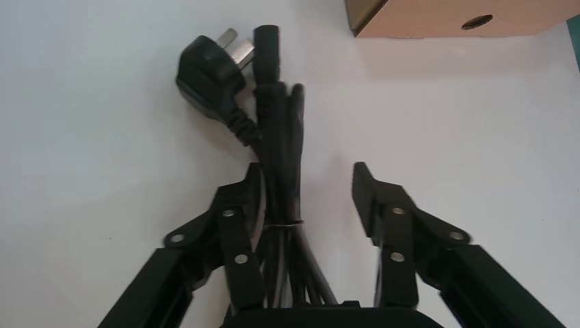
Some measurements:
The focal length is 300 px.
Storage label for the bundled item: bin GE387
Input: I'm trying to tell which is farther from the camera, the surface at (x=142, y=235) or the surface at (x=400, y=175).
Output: I think the surface at (x=400, y=175).
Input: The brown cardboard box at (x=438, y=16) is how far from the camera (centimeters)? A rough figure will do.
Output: The brown cardboard box at (x=438, y=16) sits about 19 cm away.
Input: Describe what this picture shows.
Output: A black two-jawed gripper reaches toward a bundled power cable on a white surface, with part of a cardboard box at the top edge.
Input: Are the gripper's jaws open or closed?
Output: The gripper's jaws are open.
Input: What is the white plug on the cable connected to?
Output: Nothing; and the plug is black.
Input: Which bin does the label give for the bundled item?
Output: Bin GE387
